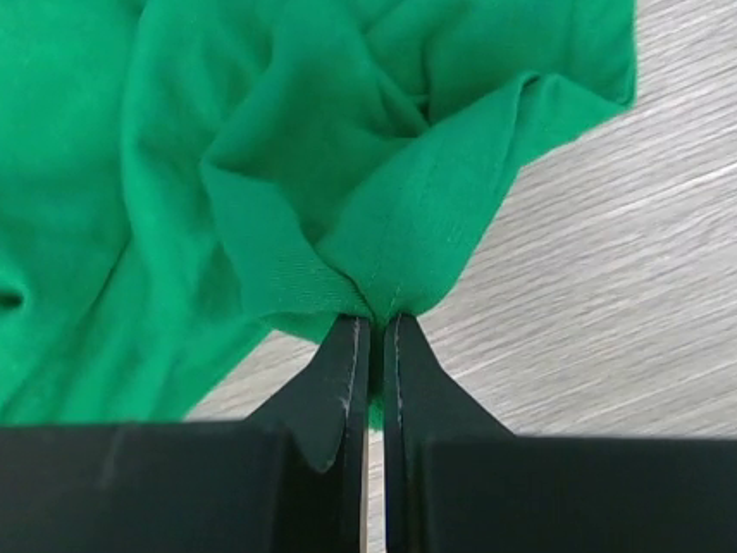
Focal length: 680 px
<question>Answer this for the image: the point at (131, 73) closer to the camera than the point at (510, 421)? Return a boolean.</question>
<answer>True</answer>
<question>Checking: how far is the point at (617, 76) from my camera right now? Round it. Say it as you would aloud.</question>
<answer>Eight inches</answer>
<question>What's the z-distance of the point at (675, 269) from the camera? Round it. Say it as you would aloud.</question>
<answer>Nine inches</answer>
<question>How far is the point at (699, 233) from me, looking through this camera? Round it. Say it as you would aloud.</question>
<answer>Nine inches</answer>
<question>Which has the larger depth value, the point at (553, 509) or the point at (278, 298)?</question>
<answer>The point at (278, 298)</answer>
